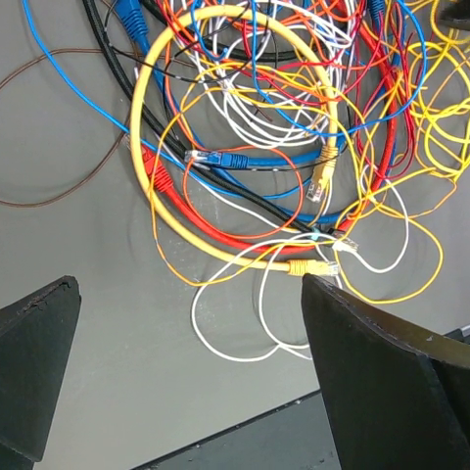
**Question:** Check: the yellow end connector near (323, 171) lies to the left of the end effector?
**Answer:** No

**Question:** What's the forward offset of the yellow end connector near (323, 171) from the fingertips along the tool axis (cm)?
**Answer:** 14.4

